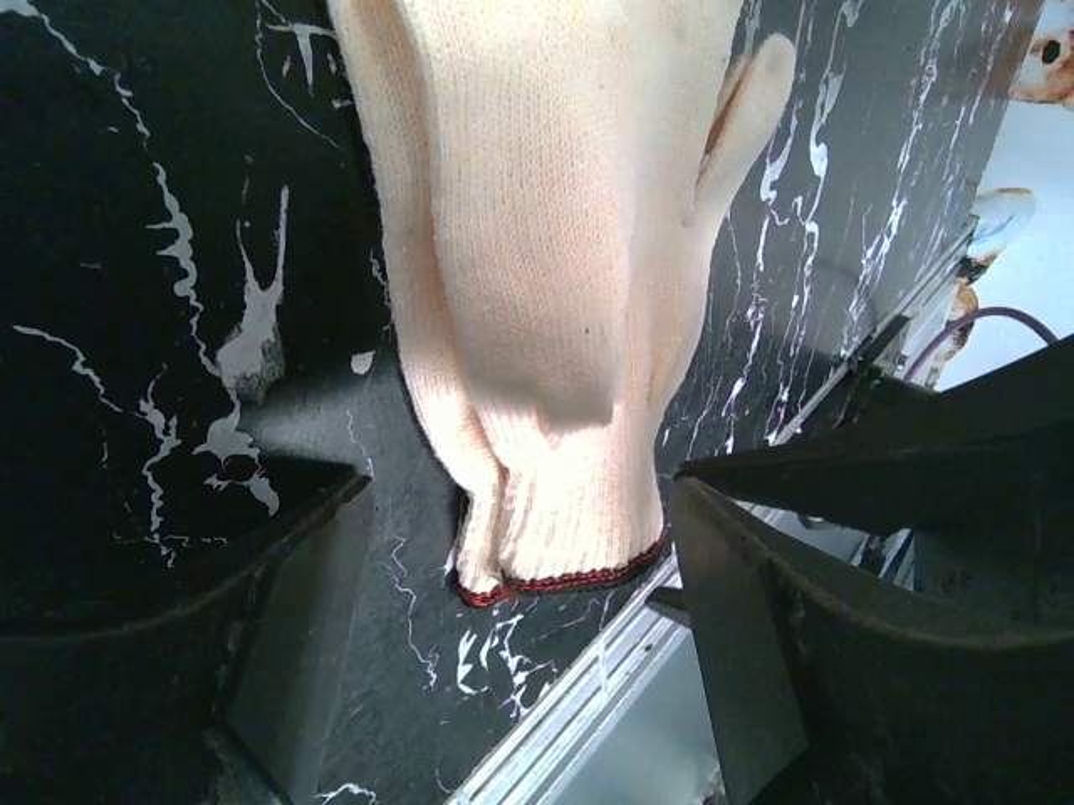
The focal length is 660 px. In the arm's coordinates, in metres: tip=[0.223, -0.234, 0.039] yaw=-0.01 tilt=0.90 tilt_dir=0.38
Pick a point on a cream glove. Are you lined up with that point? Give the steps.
Cream glove: at (381, 66)
Going straight down, the gripper lands at: (454, 453)
Gap right in the picture ≈ -0.010 m
Gap up in the picture ≈ 0.085 m
Picture right, in the arm's axes = (cos(yaw), sin(yaw)) = (cos(-0.01), sin(-0.01)) = (1.000, -0.010)
Picture up, in the arm's axes = (-sin(yaw), cos(yaw)) = (0.010, 1.000)
Move = gap right * picture right + gap up * picture up = -0.010 * (1.000, -0.010) + 0.085 * (0.010, 1.000) = (-0.009, 0.085) m
New position = tip + move = (0.223, -0.234) + (-0.009, 0.085) = (0.214, -0.149) m
Distance to move = sqrt((-0.009)^2 + 0.085^2) = 0.085 m
Lined up (within 0.02 m)? 0.085 >= 0.02, so no
